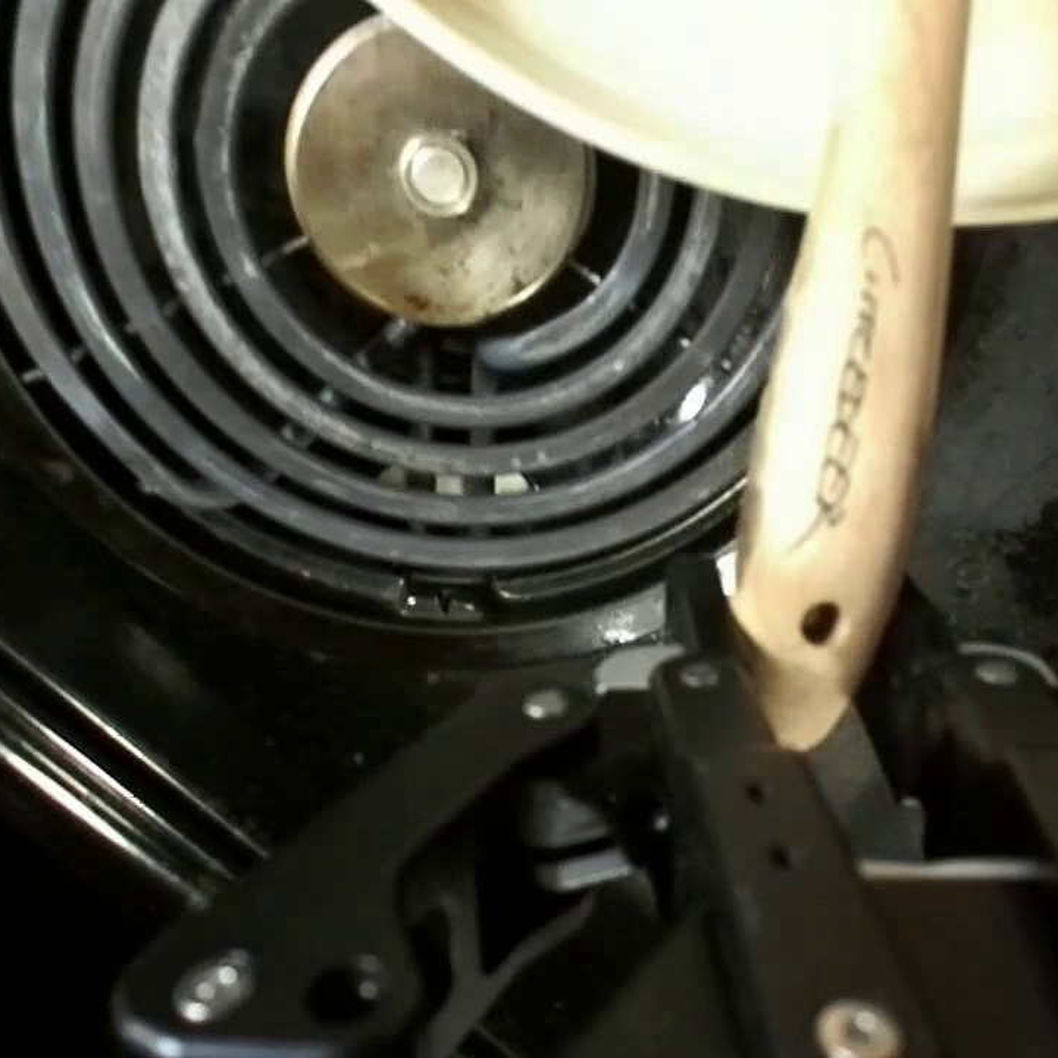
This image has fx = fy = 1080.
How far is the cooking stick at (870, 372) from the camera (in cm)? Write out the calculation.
Real size ≈ 2.1 cm
Edges: (776, 354), (938, 386)
Size in the image = √((938 − 776)² + (386 − 354)²) = 165 px
Depth = focal length × real size ÷ size in the image = 1080 × 2.1 ÷ 165 = 13.7 cm
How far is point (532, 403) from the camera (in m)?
0.236
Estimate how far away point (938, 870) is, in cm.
9.9
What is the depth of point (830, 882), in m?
0.086
